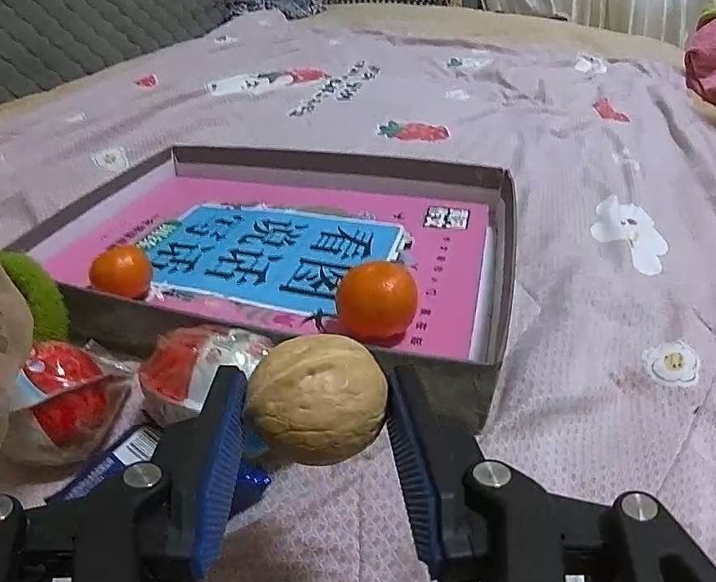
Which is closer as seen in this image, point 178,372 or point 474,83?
point 178,372

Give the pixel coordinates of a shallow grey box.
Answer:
(504, 235)

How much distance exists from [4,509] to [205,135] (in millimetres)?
510

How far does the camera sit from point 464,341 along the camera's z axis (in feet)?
0.79

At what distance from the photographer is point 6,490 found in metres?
0.17

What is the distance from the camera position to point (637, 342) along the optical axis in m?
0.25

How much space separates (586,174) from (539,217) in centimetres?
11.4

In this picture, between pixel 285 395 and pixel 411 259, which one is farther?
pixel 411 259

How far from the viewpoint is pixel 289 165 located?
1.358 feet

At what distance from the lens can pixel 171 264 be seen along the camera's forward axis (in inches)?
12.26

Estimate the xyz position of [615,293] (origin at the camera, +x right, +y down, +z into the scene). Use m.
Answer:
(0.159, 0.004, 0.281)

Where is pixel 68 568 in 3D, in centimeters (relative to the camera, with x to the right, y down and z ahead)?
(-4.6, 4.7, 6.3)

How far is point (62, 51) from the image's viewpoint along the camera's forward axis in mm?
814

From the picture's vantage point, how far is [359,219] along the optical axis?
360 mm

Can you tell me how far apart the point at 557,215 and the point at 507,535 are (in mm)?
341

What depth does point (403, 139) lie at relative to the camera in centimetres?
50.4

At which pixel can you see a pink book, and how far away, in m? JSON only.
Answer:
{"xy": [309, 243], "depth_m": 0.331}

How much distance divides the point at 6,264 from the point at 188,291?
0.11 metres

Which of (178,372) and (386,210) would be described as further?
(386,210)

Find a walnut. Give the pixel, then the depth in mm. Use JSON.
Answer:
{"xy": [317, 388], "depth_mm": 109}
